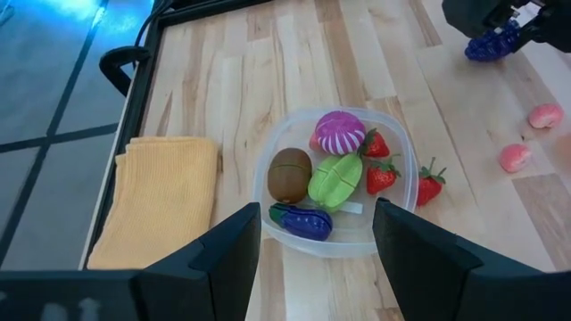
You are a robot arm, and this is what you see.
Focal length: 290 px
Operator: Cutting the print down the middle and keeping only the left piece, would you still have most of the orange cloth located at (165, 173)?
Robot: yes
Operator: Scanning the photo from the right edge inward, does the brown fruit located at (290, 166) show up earlier than the strawberry located at (431, 182)?
Robot: no
Operator: If you ran np.fliplr on the photo, which side would the strawberry located at (431, 182) appear on, right or left?
Robot: left
